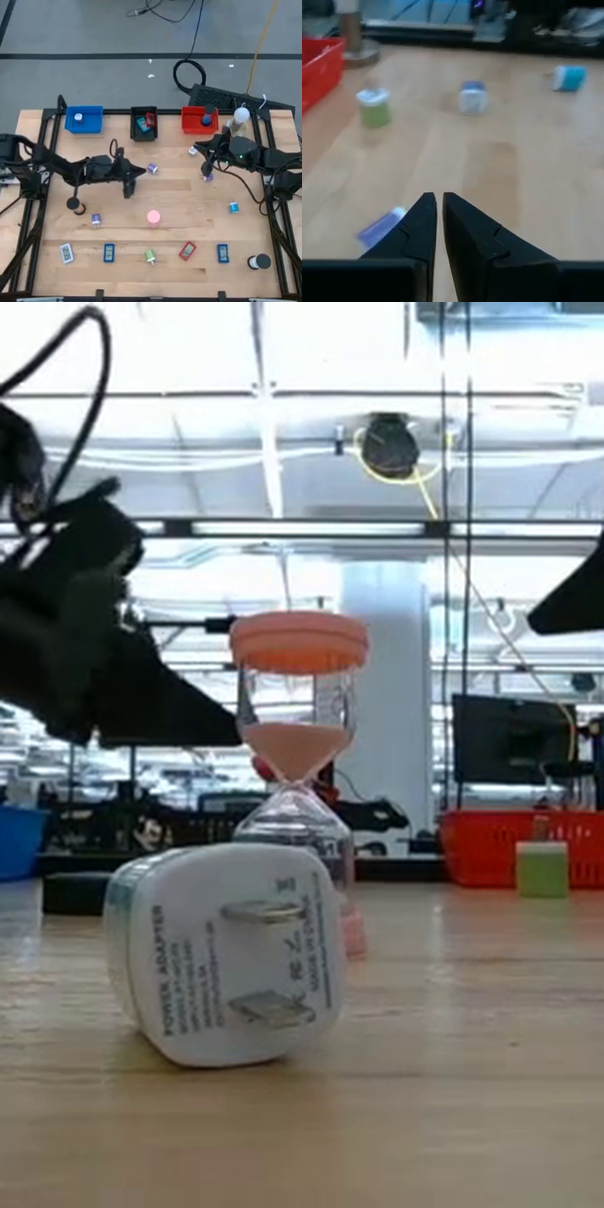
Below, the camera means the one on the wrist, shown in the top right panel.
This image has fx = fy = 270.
1. Depth estimate for the spot at pixel column 563, row 59, please.
49.9 centimeters
2. Which sits closer to the camera, the spot at pixel column 525, row 181 or the spot at pixel column 367, row 257, in this frame?
The spot at pixel column 367, row 257
3. Find the depth of the spot at pixel column 575, row 33.
54.8 centimeters
4. How far away from the viewer does the spot at pixel column 559, row 233 sit?
21.2 centimeters
5. Which is more close to camera, the spot at pixel column 345, row 32 or the spot at pixel column 305, row 97?
The spot at pixel column 305, row 97
